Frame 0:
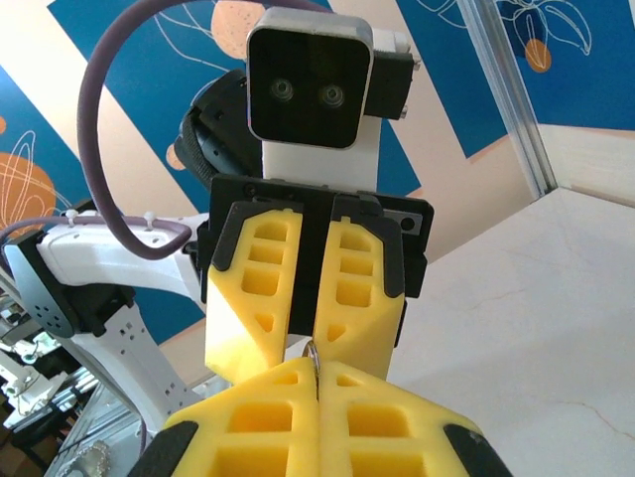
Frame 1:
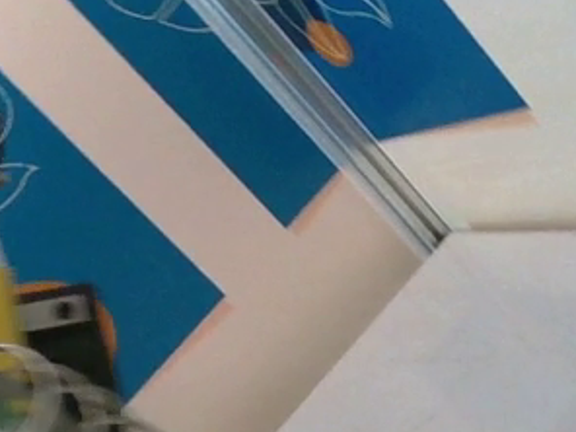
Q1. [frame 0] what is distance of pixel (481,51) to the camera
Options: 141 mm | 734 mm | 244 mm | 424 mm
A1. 734 mm

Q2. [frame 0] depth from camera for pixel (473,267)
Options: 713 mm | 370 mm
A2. 713 mm

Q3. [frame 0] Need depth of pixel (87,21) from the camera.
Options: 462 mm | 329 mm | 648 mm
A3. 648 mm

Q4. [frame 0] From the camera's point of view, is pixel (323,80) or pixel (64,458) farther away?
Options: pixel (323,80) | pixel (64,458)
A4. pixel (64,458)

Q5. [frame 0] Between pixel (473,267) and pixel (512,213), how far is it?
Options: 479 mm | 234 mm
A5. 234 mm

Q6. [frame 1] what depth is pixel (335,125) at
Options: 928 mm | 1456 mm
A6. 928 mm

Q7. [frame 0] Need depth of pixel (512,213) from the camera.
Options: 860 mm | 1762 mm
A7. 860 mm

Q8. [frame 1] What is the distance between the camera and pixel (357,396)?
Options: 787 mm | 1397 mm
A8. 787 mm

